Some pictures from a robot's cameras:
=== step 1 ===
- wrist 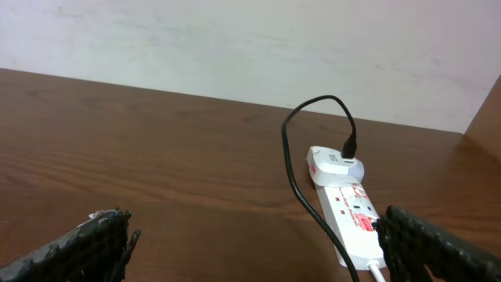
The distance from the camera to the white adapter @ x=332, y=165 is 0.338m.
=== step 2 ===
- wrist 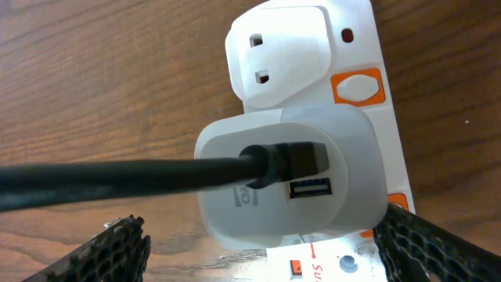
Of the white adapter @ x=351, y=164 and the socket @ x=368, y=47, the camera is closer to the white adapter.
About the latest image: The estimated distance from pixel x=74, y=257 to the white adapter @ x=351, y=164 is 0.082m.
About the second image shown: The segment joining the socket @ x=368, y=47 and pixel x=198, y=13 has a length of 0.109m.
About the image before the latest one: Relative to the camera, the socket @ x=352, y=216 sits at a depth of 0.306m.
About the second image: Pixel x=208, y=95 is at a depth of 0.161m.
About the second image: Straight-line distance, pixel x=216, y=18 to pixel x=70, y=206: 0.185m.
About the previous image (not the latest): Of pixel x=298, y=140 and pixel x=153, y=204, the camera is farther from pixel x=298, y=140.
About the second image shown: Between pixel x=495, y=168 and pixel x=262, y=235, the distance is 0.107m.
